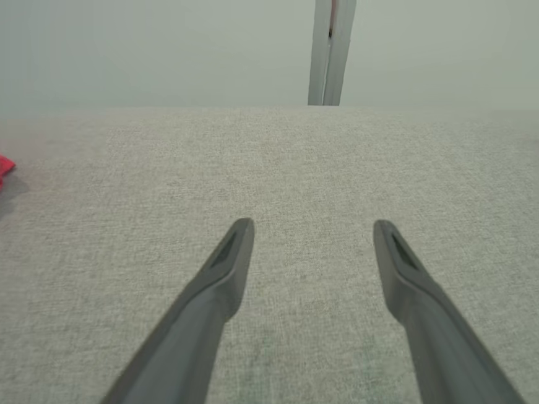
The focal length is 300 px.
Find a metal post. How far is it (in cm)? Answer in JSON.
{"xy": [330, 52], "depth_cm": 61.5}
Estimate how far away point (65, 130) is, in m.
0.275
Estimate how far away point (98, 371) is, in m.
0.124
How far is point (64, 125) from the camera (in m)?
0.283
